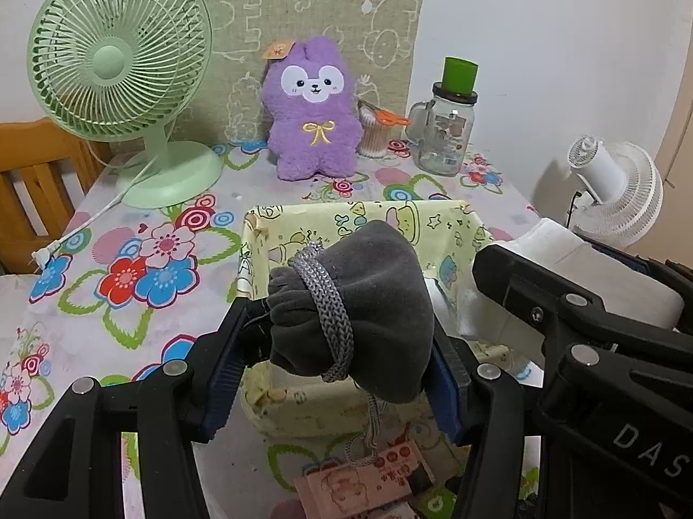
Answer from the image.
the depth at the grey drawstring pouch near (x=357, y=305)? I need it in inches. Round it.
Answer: Looks like 4 inches.
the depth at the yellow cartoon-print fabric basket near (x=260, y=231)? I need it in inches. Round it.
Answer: Looks like 10 inches.
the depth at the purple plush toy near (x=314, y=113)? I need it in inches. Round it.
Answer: Looks like 17 inches.
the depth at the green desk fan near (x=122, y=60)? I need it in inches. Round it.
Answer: Looks like 10 inches.
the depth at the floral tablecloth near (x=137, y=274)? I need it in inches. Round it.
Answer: Looks like 12 inches.
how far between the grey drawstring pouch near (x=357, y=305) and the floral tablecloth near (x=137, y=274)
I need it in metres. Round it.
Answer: Roughly 0.31 metres.
